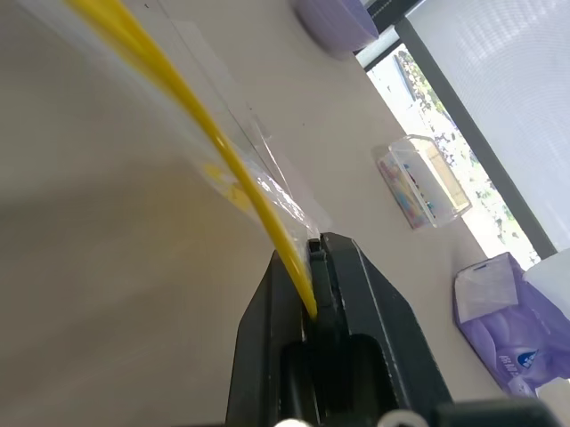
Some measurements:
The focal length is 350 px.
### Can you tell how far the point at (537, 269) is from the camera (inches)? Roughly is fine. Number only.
12

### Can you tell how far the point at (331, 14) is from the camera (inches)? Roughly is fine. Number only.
15

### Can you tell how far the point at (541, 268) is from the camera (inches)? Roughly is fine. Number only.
12

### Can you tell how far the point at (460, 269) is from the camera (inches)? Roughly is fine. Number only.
17

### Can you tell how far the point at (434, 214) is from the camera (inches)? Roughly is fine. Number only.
15

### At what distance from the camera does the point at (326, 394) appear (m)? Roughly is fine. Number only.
0.06

